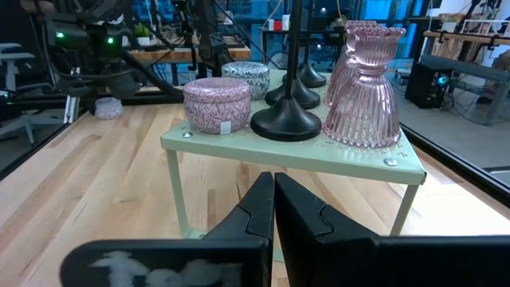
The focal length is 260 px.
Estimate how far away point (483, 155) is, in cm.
214.3
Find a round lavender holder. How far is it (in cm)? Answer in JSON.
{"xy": [217, 96], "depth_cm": 22.1}
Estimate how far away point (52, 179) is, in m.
0.404
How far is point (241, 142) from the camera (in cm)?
22.5
